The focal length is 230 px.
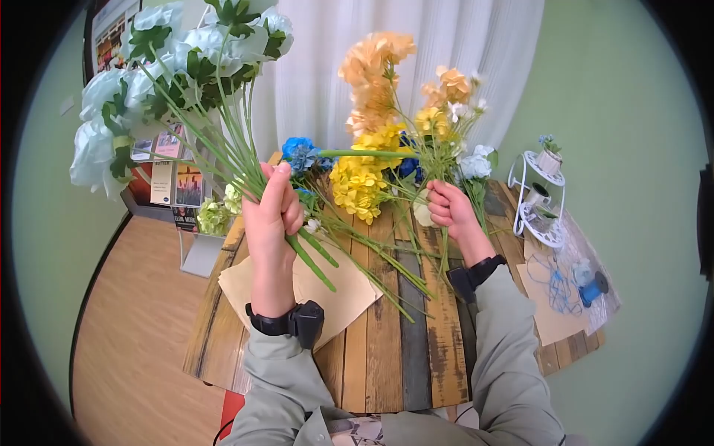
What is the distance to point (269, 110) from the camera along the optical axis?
77.8cm

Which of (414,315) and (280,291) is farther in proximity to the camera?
(414,315)

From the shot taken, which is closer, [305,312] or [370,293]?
[305,312]

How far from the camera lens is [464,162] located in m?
0.73

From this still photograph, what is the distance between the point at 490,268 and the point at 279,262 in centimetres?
33.5

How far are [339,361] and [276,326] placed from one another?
0.20 m

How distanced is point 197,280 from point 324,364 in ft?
4.84

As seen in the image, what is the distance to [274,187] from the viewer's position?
0.22 metres

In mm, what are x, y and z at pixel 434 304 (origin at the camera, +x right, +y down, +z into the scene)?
(158, 189, 486)

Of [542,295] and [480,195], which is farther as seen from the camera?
[480,195]

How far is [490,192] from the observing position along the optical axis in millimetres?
879

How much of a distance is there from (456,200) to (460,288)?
160 millimetres

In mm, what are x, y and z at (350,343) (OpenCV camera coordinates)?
(-29, 240, 407)

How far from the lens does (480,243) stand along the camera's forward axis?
14.68 inches

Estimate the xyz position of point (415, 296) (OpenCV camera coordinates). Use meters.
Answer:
(0.115, 0.169, 0.497)

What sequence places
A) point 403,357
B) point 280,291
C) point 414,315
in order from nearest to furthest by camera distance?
point 280,291 < point 403,357 < point 414,315

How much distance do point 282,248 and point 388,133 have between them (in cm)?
36.5

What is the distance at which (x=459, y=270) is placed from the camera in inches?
15.07

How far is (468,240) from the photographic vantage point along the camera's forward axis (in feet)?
1.25

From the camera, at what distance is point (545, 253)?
64.9cm

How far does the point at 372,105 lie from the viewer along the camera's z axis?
48.6 centimetres

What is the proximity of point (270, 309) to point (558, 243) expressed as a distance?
889 millimetres

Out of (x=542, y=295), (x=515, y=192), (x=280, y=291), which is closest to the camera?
(x=280, y=291)
